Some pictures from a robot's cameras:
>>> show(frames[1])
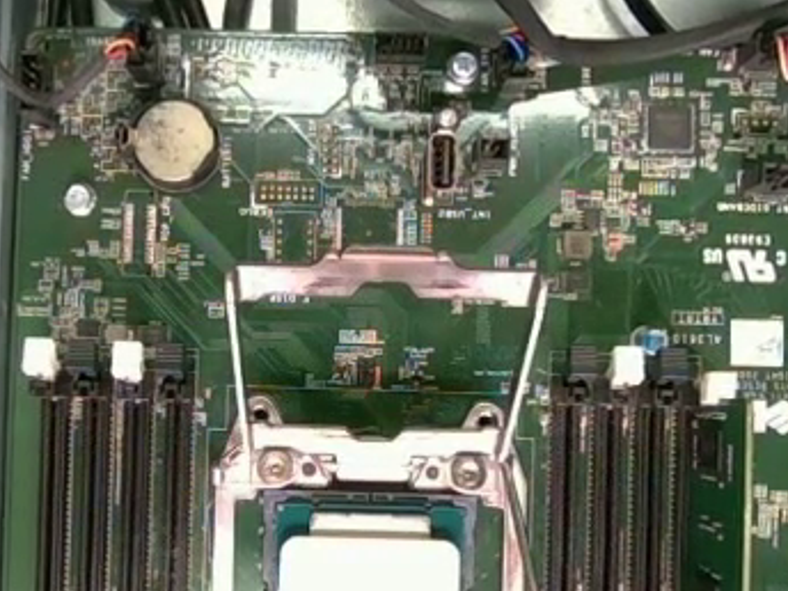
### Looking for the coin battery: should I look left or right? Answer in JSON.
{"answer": "left"}

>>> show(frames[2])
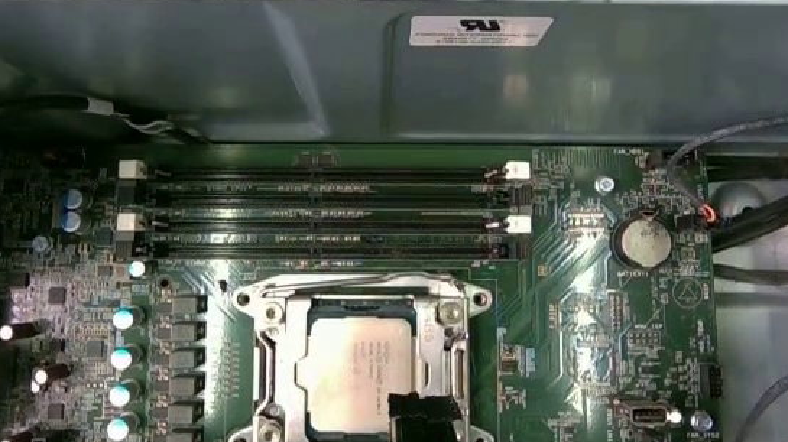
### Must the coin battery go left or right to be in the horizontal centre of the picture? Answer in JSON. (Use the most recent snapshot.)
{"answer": "left"}

